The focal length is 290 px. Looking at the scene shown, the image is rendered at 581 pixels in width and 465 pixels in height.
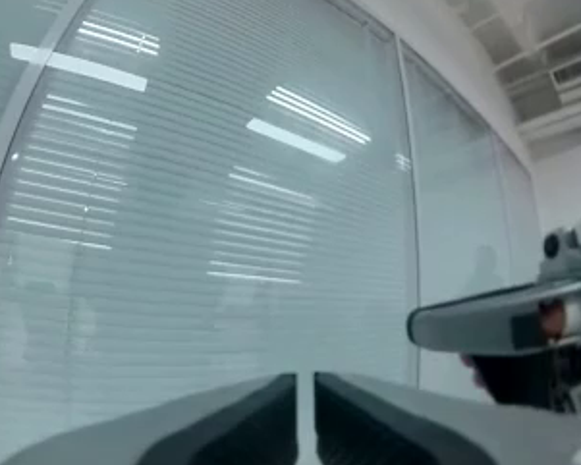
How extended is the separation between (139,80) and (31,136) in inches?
11.18

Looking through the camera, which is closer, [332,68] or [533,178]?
[332,68]

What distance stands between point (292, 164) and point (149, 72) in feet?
1.514

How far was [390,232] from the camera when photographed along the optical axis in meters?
1.058

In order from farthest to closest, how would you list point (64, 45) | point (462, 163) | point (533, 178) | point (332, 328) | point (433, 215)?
point (533, 178)
point (462, 163)
point (433, 215)
point (332, 328)
point (64, 45)

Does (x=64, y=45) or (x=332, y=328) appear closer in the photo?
(x=64, y=45)

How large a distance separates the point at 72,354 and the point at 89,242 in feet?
0.727

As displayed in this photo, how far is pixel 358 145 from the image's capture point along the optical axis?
3.410 ft

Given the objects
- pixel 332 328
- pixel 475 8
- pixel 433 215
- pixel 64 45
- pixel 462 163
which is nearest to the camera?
pixel 64 45

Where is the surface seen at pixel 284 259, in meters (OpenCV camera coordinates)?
(-0.015, 0.072, 0.770)

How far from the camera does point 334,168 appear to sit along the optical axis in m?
0.944

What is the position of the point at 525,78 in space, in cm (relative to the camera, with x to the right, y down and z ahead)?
(280.9, -185.1, 268.5)

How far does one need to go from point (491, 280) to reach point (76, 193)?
6.579 feet

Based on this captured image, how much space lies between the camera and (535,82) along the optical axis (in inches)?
105.12

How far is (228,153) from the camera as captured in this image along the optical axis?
0.729m

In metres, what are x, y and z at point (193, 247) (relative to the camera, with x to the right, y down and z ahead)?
(-0.217, 0.035, 0.634)

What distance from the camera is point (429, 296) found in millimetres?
1147

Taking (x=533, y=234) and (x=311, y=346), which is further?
(x=533, y=234)

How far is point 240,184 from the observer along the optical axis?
73.2 cm

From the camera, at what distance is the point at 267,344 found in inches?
27.22

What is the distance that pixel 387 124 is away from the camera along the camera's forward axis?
1.185 metres

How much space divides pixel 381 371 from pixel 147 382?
2.356 ft

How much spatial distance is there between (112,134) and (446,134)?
5.434 ft
